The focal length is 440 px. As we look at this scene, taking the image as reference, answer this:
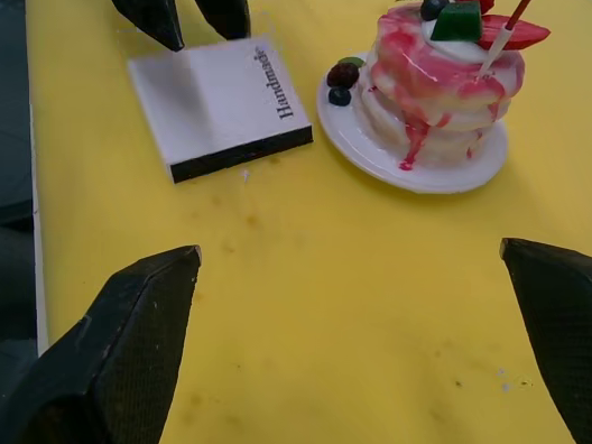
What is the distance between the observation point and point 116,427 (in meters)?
0.063

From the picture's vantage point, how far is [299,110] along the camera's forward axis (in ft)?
0.834

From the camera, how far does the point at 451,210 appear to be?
249 millimetres

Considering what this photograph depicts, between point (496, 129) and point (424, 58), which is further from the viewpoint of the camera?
point (496, 129)

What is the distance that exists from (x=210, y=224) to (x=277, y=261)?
39mm

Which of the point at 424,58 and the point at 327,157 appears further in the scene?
the point at 327,157

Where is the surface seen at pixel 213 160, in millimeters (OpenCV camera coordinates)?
(-43, -33, 235)

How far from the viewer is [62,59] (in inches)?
10.93

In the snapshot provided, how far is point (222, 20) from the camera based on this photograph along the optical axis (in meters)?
0.273

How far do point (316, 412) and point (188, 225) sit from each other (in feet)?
0.347

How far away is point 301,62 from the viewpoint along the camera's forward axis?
30.0 cm

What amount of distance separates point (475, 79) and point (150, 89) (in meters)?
0.173

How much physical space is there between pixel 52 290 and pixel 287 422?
0.388 ft

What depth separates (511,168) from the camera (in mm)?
274

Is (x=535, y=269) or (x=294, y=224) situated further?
(x=294, y=224)

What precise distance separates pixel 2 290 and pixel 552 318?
44.5 centimetres

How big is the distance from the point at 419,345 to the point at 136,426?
6.25 inches

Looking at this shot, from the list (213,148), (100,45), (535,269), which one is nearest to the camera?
(535,269)

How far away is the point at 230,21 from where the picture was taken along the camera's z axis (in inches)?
10.71

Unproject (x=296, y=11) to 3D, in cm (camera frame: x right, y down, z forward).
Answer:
(0.1, -16.3, 33.3)

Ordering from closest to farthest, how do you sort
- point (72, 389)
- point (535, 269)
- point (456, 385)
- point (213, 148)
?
point (72, 389) < point (535, 269) < point (456, 385) < point (213, 148)

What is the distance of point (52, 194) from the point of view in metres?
0.225

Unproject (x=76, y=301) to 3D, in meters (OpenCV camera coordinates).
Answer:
(-0.096, 0.035, 0.198)
